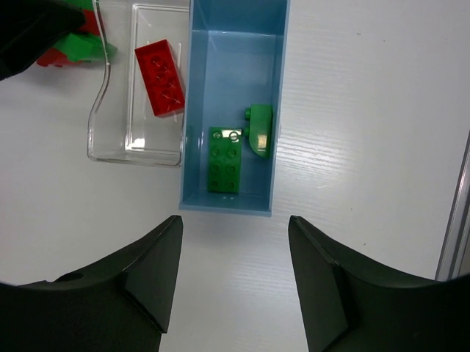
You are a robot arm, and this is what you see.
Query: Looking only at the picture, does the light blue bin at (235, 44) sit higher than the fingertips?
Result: yes
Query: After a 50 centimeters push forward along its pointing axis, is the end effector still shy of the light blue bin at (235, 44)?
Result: no
